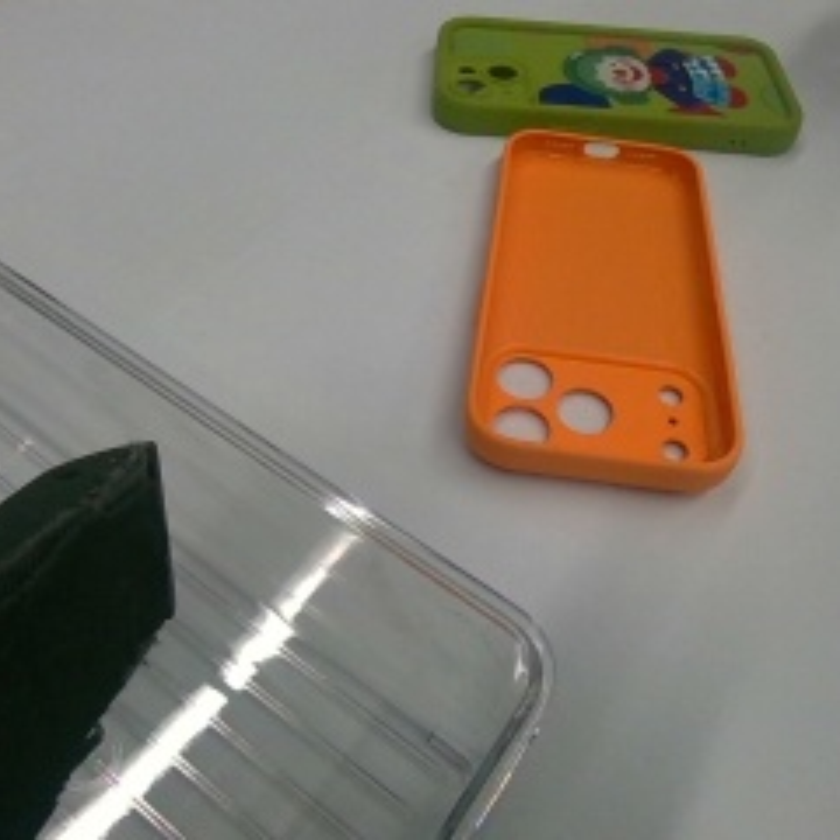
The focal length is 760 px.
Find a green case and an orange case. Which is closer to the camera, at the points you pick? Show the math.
Green case: at (680, 89), depth ~ 32.0 cm
Orange case: at (603, 400), depth ~ 22.5 cm
Compare the depths: 22.5 < 32.0
Answer: orange case
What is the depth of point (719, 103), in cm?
31.4
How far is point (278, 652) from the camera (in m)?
0.176
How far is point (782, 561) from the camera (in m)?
0.200
